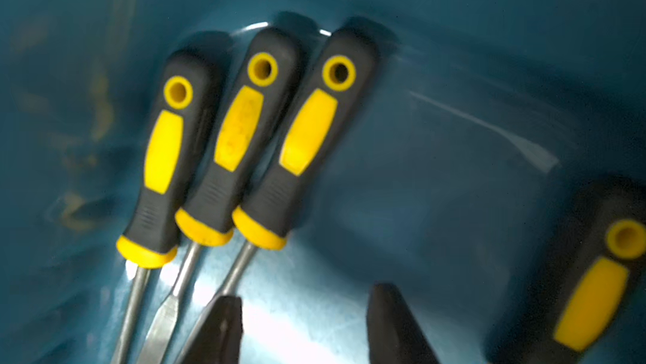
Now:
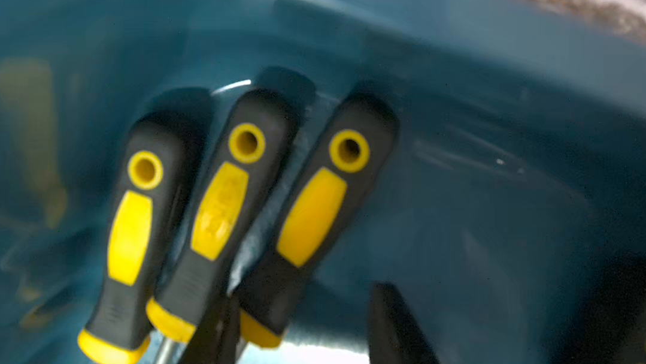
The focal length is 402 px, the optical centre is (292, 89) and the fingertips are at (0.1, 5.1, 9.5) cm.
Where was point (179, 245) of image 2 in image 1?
[204, 162]
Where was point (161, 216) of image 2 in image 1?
[190, 134]
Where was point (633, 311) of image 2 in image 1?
[593, 213]
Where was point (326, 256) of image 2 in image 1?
[321, 167]
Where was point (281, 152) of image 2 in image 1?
[291, 79]
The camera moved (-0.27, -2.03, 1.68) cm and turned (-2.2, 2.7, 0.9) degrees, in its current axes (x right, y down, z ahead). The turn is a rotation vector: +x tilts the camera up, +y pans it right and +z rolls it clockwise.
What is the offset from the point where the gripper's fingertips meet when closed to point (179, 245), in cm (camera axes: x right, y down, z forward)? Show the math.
Same point in image 1: (204, 162)
Lens distortion: small
With the camera's turn undone = (204, 162) rotated by (2.2, -2.7, -0.9) degrees = (186, 148)
Disparity in y = 148 - 245 = -97 px
Pixels from centre = 148 - 89 = 59 px
Depth = (focal length × move down - pixels from centre × move ahead) / disparity = (402 × (-2.03) - 59 × 1.68) / (-97) = (-816.06 - 99.12) / (-97) = -915.18 / (-97) = 9.4 cm
Right of the camera ≈ -2.7 cm
Down from the camera ≈ 3.4 cm
From the fingertips = (right, down, depth) - fingertips = (-2.7, 3.4, 9.4) - (0.1, 5.1, 9.5) = (-2.8, -1.7, -0.1) cm
Would the fingertips close on that exact spot? maybe
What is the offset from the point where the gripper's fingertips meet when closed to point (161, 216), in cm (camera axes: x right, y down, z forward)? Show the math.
Same point in image 1: (190, 134)
Lens distortion: small
With the camera's turn undone = (190, 134) rotated by (2.2, -2.7, -0.9) degrees = (171, 121)
Disparity in y = 121 - 216 = -95 px
Pixels from centre = 121 - 89 = 32 px
Depth = (focal length × move down - pixels from centre × move ahead) / disparity = (402 × (-2.03) - 32 × 1.68) / (-95) = (-816.06 - 53.76) / (-95) = -869.82 / (-95) = 9.2 cm
Right of the camera ≈ -3.0 cm
Down from the camera ≈ 2.7 cm
From the fingertips = (right, down, depth) - fingertips = (-3.0, 2.7, 9.2) - (0.1, 5.1, 9.5) = (-3.1, -2.4, -0.3) cm
Would the fingertips close on that exact spot? no
